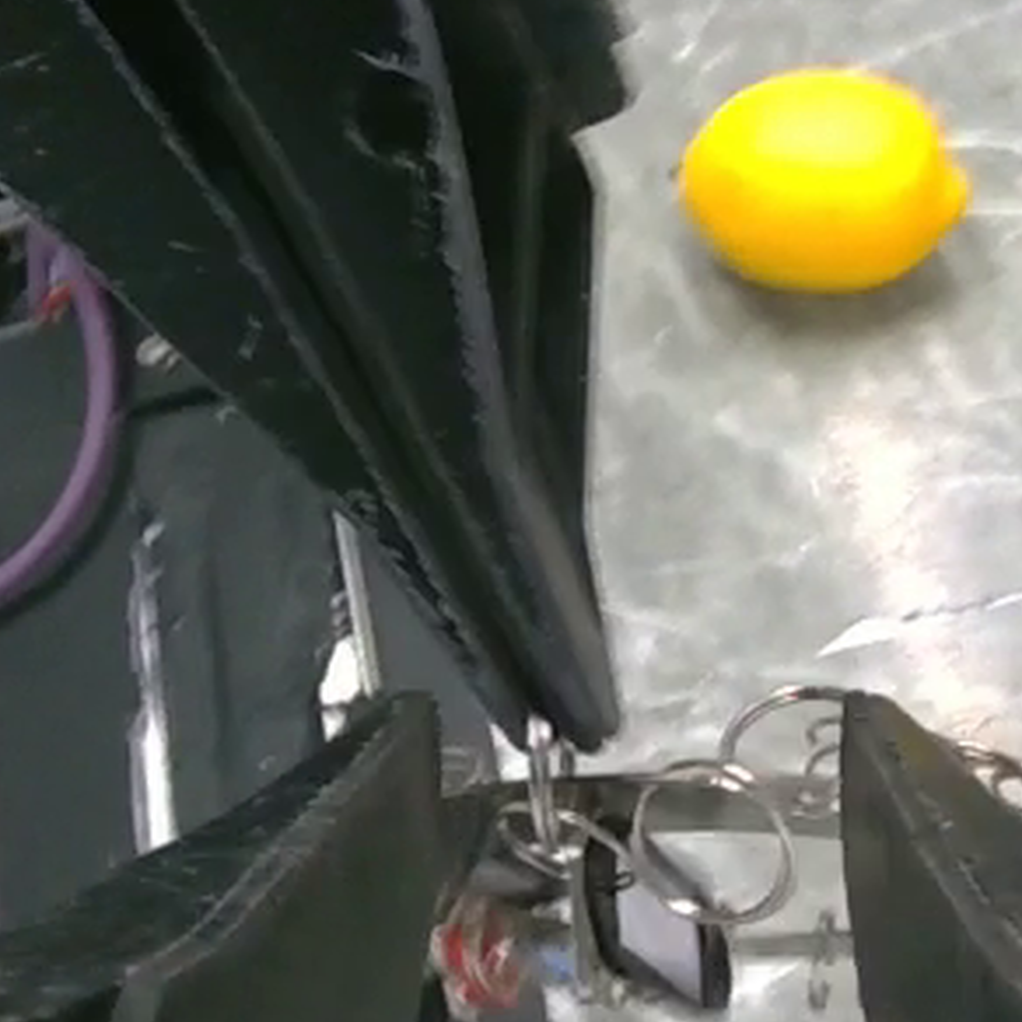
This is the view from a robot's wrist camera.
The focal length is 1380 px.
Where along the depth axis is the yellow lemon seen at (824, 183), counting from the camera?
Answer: 0.415 m.
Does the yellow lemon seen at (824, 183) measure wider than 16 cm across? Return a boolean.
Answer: False
